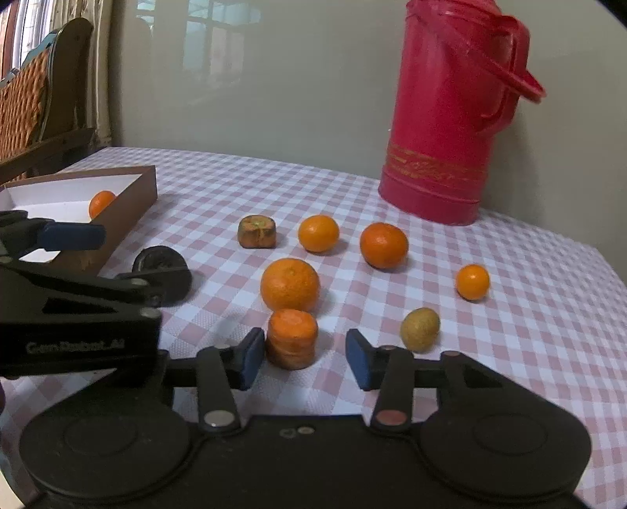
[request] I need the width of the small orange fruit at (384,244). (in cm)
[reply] 4.1 centimeters, roughly.
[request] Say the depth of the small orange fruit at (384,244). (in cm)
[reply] 22.7 centimeters.
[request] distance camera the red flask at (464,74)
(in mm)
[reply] That's 234 millimeters.
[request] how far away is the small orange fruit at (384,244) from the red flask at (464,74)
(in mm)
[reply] The distance is about 224 millimeters.
